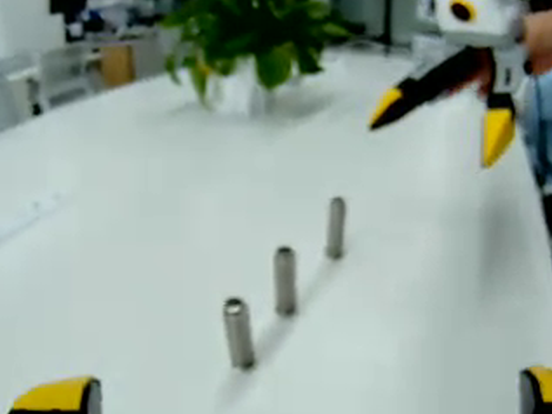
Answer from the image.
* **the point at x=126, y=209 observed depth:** 418 mm.
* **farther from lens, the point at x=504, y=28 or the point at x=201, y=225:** The point at x=201, y=225.
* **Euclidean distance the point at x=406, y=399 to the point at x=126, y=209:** 359 mm.
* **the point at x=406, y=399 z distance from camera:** 199 mm.
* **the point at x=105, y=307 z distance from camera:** 278 mm.
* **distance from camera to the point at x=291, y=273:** 255 mm.
